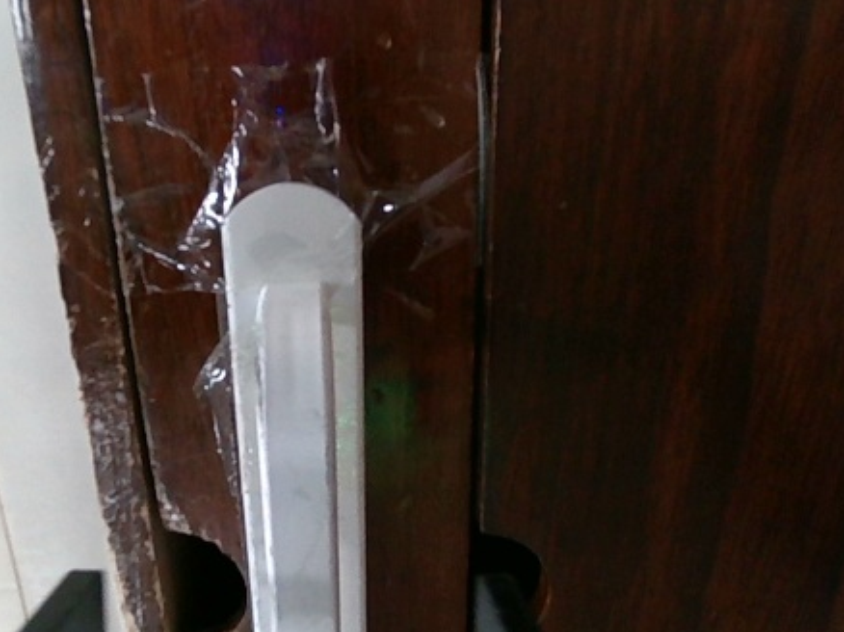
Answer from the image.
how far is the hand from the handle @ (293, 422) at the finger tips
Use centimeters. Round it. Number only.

4

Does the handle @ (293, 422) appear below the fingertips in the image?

no

